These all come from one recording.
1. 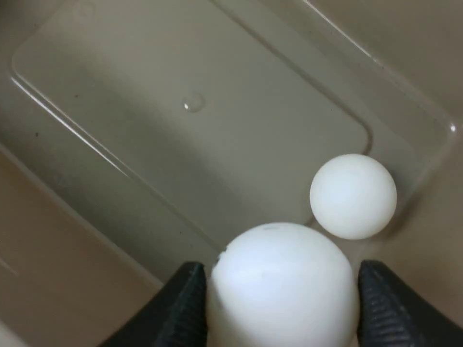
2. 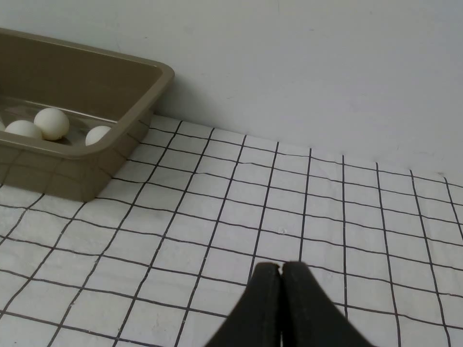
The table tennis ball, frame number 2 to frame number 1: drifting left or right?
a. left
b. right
b
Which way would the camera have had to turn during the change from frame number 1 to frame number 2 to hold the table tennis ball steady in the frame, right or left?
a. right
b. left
b
